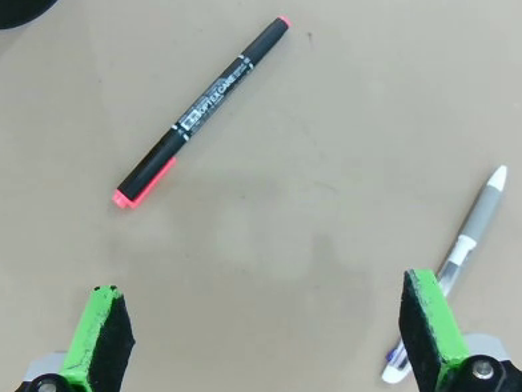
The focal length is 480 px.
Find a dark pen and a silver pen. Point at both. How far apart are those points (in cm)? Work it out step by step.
Dark pen: pixel (203, 111), depth ~ 24.1 cm
Silver pen: pixel (456, 255), depth ~ 25.5 cm
Offset across the image ~ 15.9 cm
Depth offset = 25.5 - 24.1 = 1.4 cm
Straight-line distance = sqrt(offset across the image**2 + depth offset**2) = sqrt(15.9**2 + 1.4**2) = 16.0 cm
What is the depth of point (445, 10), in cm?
27.6
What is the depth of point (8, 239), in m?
0.230
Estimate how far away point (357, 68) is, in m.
0.264
